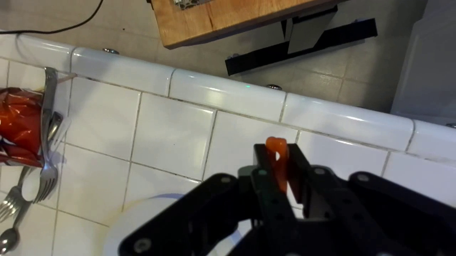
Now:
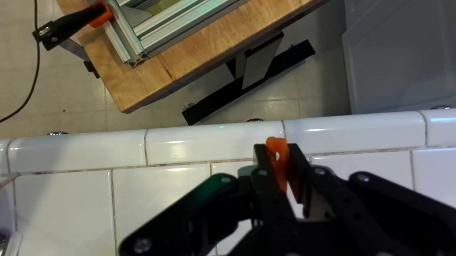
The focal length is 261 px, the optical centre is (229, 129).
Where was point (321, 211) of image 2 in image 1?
on the gripper
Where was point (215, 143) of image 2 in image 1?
[225, 95]
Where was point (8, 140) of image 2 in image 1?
[73, 47]
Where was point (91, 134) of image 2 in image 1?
[133, 59]
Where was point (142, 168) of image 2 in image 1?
[164, 97]
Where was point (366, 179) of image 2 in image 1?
on the gripper
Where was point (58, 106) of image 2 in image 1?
[119, 24]
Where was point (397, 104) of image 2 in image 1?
[437, 112]
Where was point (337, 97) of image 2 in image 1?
[384, 88]
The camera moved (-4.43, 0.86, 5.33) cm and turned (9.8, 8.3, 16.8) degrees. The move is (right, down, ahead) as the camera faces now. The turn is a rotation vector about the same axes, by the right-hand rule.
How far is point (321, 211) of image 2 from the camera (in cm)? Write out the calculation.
In image 1: it moves with the camera, so can't triangulate
Depth ≈ 10.6 cm
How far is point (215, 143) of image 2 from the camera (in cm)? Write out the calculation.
In image 1: (225, 95)
Lens distortion: small
Without the rotation = (225, 95) rotated by (-9.8, -8.3, -16.8) degrees = (184, 147)
Parallax in x = 184 - 215 = -31 px
Pixels from centre = 184 - 229 = -45 px
Depth = (focal length × move right - pixels from centre × move ahead) / parallax = (261 × (-4.43) - (-45) × 5.33) / (-31) = (-1156.23 - (-239.85)) / (-31) = -916.38 / (-31) = 29.6 cm
